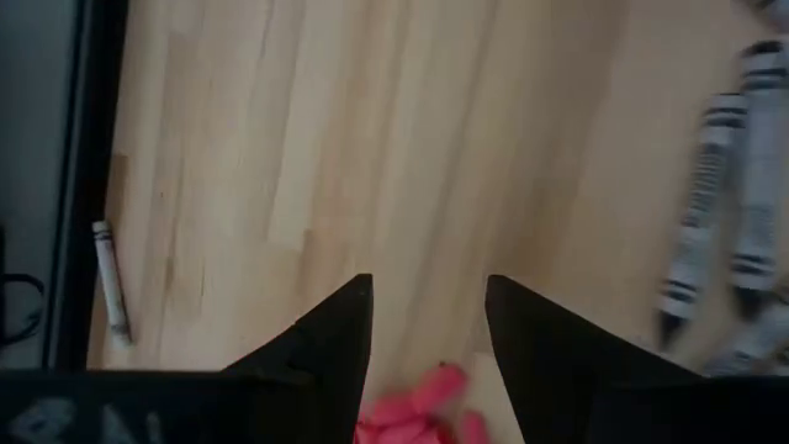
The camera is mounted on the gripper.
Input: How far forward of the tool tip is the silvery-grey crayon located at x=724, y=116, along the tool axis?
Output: 4.1 cm along the approach axis.
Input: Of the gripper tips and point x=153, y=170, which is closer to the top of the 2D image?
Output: Point x=153, y=170 is closer to the top edge than the gripper tips.
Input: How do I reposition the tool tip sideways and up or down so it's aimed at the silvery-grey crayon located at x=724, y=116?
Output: Jog 9.9 cm right and 4.5 cm up.
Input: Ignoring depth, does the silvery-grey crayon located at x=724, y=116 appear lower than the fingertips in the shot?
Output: No.
